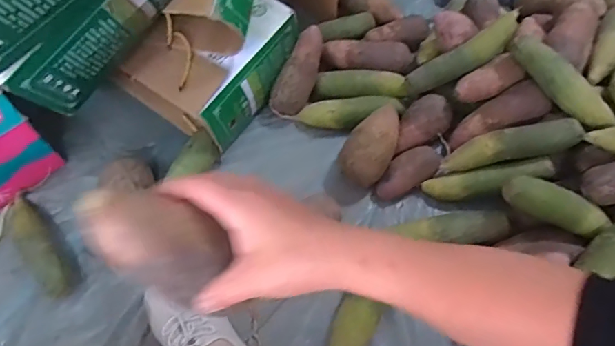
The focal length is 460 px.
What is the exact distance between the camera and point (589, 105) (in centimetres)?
71.9

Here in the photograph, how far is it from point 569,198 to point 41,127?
0.868m

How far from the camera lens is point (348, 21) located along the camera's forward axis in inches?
37.32

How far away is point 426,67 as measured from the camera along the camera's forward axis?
2.700 ft

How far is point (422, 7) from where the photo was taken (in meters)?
1.034

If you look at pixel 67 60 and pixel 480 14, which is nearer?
pixel 67 60

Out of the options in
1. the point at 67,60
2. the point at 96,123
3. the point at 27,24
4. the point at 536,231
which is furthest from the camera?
the point at 96,123

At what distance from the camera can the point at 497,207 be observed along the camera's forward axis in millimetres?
763

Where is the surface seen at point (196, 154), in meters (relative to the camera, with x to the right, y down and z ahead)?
(-0.191, -0.031, 0.782)

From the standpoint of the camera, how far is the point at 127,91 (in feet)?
2.826

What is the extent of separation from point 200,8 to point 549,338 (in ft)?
2.046

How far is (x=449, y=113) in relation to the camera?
2.757 ft

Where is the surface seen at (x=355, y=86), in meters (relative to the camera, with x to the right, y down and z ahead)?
(0.090, -0.163, 0.860)

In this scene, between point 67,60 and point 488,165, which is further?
point 488,165

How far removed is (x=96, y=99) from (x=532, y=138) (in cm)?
76.3

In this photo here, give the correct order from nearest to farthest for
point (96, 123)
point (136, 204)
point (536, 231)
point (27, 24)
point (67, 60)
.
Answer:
point (136, 204) < point (27, 24) < point (67, 60) < point (536, 231) < point (96, 123)

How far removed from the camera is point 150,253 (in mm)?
306

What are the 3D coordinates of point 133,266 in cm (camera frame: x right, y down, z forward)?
(-11.6, 6.2, 30.4)

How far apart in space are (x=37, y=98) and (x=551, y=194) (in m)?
0.737

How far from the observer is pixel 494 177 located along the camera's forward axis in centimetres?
75.9

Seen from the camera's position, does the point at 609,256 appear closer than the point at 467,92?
Yes

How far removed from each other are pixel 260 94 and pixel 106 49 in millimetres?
284

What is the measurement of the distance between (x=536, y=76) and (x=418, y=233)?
33.5cm
